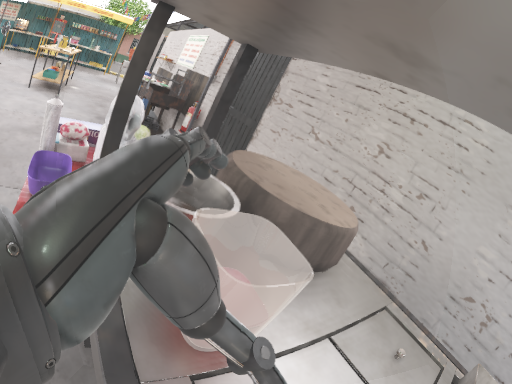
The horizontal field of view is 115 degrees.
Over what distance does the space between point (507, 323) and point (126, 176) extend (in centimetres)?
165.1

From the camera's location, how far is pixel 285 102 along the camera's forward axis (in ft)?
7.148

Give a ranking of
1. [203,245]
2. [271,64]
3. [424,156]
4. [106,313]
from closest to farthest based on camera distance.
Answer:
[106,313], [203,245], [424,156], [271,64]

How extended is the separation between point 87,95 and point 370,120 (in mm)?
5743

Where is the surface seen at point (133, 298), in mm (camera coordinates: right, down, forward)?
(-167, 145, 300)

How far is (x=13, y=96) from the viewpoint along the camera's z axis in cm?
268.6

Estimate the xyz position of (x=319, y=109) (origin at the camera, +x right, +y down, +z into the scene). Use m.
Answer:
(0.499, -0.648, 1.892)

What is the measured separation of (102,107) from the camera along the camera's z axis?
4.309 m

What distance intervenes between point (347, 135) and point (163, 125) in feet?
12.487

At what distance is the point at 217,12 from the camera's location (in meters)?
0.353

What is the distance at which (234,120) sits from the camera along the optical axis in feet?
9.199

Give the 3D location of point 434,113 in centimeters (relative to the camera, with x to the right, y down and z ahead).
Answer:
(107.0, -47.1, 121.9)

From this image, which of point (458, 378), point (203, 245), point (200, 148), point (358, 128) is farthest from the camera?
point (358, 128)

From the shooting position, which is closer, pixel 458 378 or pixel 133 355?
pixel 133 355

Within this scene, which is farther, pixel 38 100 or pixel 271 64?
pixel 38 100

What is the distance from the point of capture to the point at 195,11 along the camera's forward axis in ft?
1.281

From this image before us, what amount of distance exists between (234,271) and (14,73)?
23.541ft

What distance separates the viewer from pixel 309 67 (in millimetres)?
2012

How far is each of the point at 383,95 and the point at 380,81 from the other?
0.115m

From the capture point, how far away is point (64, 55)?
23.643ft

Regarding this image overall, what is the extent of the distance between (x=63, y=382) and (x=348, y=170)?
202.0 centimetres

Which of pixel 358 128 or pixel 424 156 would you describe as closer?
pixel 424 156

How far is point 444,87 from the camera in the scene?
7.89 inches
